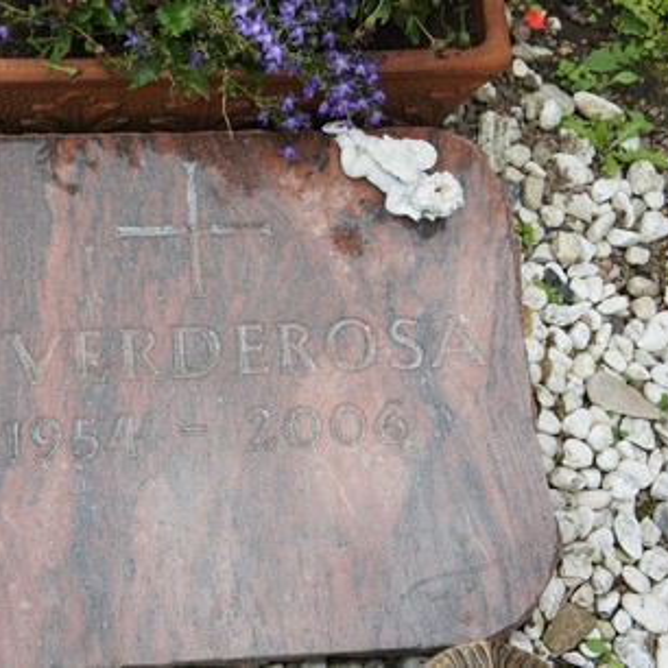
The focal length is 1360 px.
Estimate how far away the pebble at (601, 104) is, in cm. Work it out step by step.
Edge pixels: (572, 100), (623, 113)
Physical span ≈ 5.5 cm
Span in the image = √((623 - 572)² + (113 - 100)²) = 53 px
Depth = focal length · physical span / span in the image = 1360 · 5.5 / 53 = 141.1 cm
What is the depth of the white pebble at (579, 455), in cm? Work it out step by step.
Edge pixels: (562, 454), (594, 454)
Physical span ≈ 2.9 cm
Span in the image = 594 - 562 = 32 px
Depth = focal length · physical span / span in the image = 1360 · 2.9 / 32 = 123.2 cm
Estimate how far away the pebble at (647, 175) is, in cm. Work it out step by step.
Edge pixels: (626, 178), (663, 178)
Physical span ≈ 3.7 cm
Span in the image = 663 - 626 = 37 px
Depth = focal length · physical span / span in the image = 1360 · 3.7 / 37 = 136.0 cm
